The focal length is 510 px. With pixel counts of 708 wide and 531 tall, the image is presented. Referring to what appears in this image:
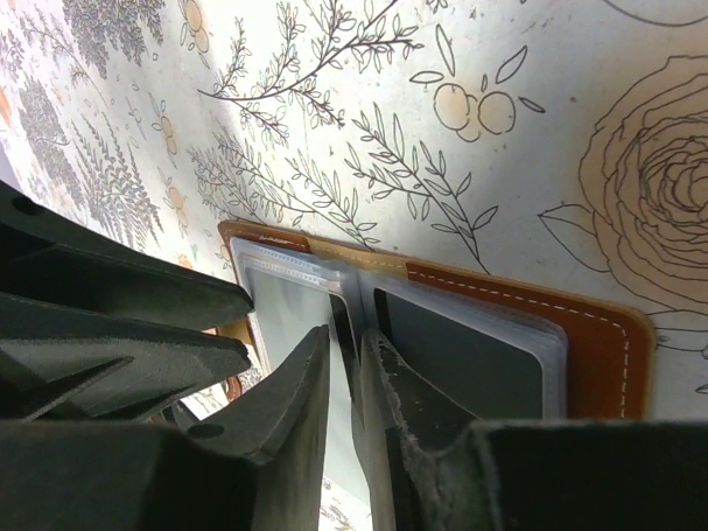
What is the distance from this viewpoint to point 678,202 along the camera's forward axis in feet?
0.26

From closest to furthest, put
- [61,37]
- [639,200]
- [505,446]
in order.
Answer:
[505,446], [639,200], [61,37]

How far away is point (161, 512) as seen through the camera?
3.0cm

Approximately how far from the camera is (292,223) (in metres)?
0.17

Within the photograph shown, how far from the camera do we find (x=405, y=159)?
0.388 feet

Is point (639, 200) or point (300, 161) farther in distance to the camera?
point (300, 161)

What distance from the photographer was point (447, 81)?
102mm

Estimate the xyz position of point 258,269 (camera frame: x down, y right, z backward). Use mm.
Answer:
(1, -35, -183)

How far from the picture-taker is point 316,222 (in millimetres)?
157

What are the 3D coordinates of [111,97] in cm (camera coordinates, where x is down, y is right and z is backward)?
(-8.4, -12.1, -25.0)

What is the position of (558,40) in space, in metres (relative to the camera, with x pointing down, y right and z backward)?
(-0.037, 0.033, -0.083)

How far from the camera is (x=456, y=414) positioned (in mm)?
81

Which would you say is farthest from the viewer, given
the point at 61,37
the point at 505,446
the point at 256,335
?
the point at 61,37

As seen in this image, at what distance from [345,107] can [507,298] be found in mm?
61

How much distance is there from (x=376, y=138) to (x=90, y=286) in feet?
0.37

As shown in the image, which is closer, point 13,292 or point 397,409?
point 397,409

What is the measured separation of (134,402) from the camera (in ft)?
0.54

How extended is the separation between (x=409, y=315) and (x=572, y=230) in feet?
0.17

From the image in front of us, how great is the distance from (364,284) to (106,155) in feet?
0.72

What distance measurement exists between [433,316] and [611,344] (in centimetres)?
4.3

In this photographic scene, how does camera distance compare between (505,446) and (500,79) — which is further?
(500,79)

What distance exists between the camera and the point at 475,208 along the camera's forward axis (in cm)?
10.9

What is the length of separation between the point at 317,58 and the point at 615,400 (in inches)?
4.06
